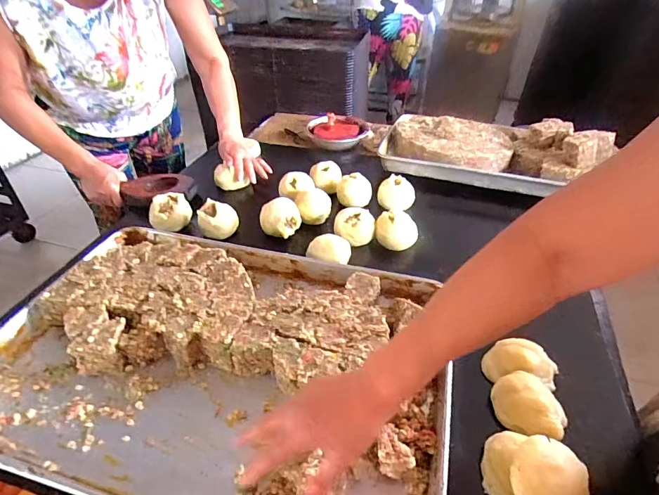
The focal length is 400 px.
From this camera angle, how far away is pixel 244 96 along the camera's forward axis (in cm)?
135.1

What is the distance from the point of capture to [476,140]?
107.1cm

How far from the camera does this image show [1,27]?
2.438 ft

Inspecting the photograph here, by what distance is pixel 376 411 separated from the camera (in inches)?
14.70

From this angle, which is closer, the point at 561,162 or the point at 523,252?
the point at 523,252

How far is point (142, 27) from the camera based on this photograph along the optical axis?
2.883 feet

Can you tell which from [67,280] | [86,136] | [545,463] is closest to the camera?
[545,463]

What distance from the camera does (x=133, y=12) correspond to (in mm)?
847

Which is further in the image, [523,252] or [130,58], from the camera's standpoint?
[130,58]

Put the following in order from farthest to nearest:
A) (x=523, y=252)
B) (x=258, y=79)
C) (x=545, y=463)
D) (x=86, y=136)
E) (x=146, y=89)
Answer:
(x=258, y=79) → (x=86, y=136) → (x=146, y=89) → (x=545, y=463) → (x=523, y=252)

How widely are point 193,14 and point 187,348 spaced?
2.351 feet

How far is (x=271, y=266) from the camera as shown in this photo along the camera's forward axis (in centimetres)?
69.4

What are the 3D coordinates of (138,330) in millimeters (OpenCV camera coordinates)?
(-262, 114, 547)

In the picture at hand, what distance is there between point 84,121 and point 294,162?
546mm

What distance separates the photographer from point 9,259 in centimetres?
197.5

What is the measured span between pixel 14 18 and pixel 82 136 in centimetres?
34.6

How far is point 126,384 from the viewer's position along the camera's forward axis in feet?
1.74

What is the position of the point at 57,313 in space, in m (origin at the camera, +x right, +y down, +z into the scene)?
(-0.404, 0.099, 0.592)

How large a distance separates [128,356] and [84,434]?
0.332 ft

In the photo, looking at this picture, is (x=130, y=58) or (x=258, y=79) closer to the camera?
(x=130, y=58)

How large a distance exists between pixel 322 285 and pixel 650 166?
498 mm

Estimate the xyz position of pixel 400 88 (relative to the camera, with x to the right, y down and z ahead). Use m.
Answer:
(0.475, -1.070, 2.683)

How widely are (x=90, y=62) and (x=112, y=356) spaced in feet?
2.19
